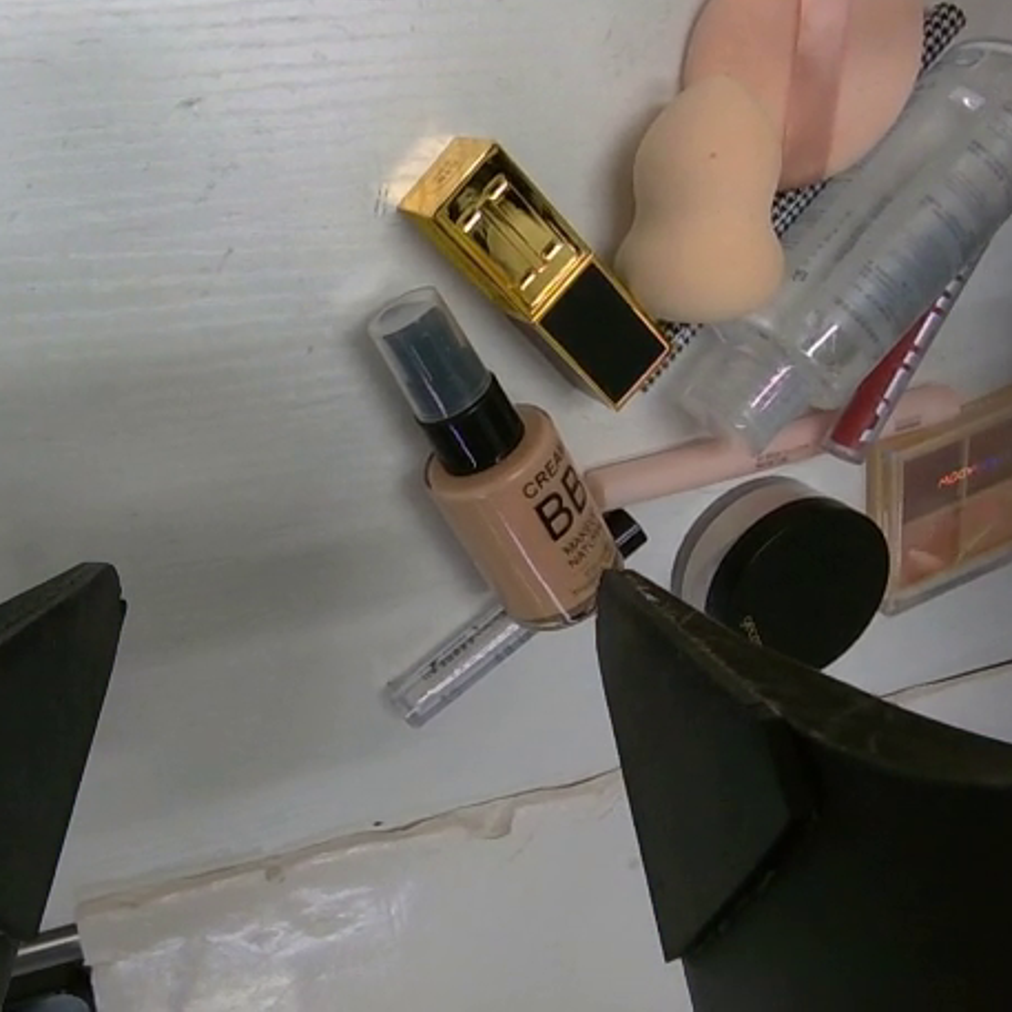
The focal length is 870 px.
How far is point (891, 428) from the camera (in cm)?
28.0
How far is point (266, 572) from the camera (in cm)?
23.8
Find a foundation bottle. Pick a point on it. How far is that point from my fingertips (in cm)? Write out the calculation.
Where the fingertips would meet: at (352, 587), depth: about 14.9 cm
Foundation bottle: at (506, 486), depth: about 21.1 cm
Ahead = object depth - fingertip depth = 21.1 - 14.9 = 6.2 cm
Right of the fingertips: about 3.5 cm
Down from the fingertips: about -1.7 cm
Distance = sqrt(ahead^2 + right^2 + down^2) = sqrt(6.2^2 + 3.5^2 + (-1.7)^2) = 7.3 cm
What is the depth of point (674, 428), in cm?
26.0
